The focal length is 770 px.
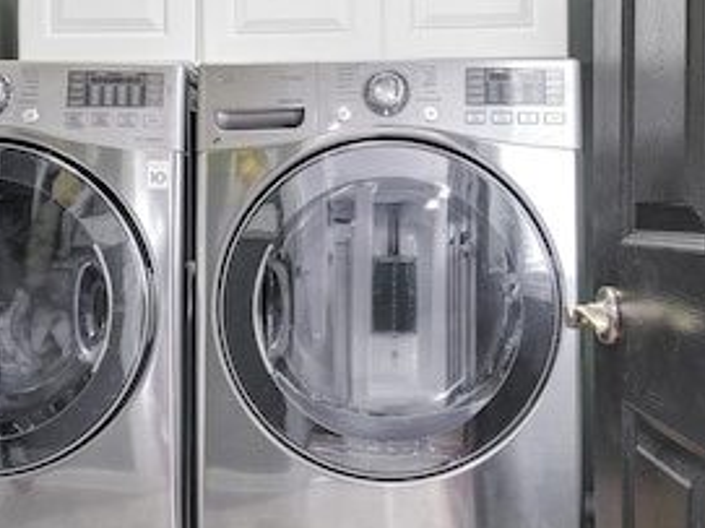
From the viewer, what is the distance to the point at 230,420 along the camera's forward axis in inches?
55.3

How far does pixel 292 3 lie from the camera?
182cm

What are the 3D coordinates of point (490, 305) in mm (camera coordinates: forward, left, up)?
(1420, -250, -73)

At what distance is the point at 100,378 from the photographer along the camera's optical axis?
4.50 ft

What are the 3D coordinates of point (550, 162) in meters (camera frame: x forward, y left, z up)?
(1.39, -0.35, 0.19)

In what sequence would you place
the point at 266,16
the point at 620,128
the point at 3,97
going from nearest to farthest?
1. the point at 620,128
2. the point at 3,97
3. the point at 266,16

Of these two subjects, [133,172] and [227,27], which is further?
[227,27]

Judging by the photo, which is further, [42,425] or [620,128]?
[42,425]

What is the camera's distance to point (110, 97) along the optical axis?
1369 millimetres

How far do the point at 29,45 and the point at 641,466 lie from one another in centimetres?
164

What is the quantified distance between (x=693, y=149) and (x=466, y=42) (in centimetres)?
114

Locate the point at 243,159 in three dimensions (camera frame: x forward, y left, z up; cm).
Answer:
(138, 20, 19)

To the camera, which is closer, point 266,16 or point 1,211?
point 1,211

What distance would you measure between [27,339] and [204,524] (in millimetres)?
467

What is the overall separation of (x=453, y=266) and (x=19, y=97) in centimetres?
85

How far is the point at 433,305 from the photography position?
1422 mm

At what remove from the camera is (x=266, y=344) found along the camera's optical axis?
4.62 feet

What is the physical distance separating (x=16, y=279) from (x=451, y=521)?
90 cm

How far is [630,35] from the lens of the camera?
2.90 ft

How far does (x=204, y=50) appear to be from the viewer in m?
1.83

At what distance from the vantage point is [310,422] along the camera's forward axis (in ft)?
4.62

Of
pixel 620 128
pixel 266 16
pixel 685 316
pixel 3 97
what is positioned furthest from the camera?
pixel 266 16

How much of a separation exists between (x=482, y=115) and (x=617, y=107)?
1.56 ft
